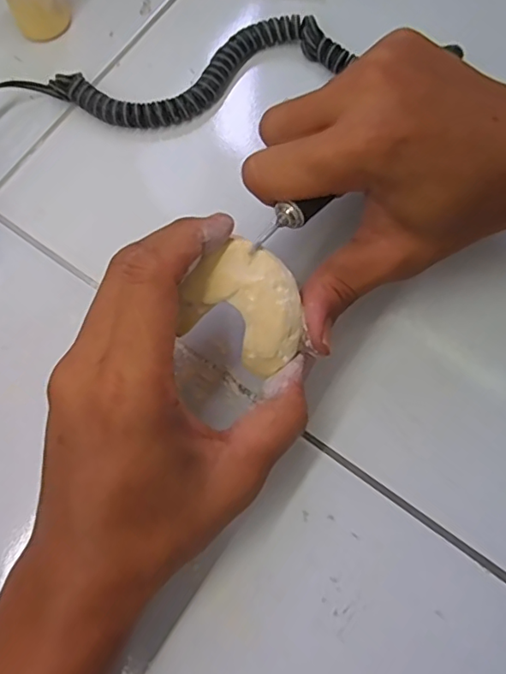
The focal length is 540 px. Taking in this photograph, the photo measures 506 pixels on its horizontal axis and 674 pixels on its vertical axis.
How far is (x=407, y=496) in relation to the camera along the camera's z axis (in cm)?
27.6

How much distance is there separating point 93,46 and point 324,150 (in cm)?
21.4

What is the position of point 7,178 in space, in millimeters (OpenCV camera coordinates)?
(-151, -98, 309)

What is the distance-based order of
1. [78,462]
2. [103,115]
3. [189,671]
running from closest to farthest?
[78,462], [189,671], [103,115]

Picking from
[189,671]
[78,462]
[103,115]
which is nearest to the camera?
[78,462]

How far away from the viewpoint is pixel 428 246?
236 millimetres

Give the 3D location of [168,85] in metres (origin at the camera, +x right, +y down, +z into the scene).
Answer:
(-0.055, -0.164, 0.327)

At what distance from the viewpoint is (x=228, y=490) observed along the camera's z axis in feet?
0.716

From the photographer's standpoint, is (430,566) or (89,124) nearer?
(430,566)

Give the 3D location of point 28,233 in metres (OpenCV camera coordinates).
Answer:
(-0.132, -0.061, 0.301)

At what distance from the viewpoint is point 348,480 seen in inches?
10.86

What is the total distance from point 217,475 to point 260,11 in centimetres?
29.9

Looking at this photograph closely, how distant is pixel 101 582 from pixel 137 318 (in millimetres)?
100

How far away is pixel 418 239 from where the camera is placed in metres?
0.235

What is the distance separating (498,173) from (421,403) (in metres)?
0.119

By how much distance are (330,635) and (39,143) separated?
0.307 m

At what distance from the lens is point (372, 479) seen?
0.276m

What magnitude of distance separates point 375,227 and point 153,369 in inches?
4.84

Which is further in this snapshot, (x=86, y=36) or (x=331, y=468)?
(x=86, y=36)

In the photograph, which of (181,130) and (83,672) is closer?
(83,672)

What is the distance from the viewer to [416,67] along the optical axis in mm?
219

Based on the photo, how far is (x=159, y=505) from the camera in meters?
0.207

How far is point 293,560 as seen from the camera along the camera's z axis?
0.266 metres
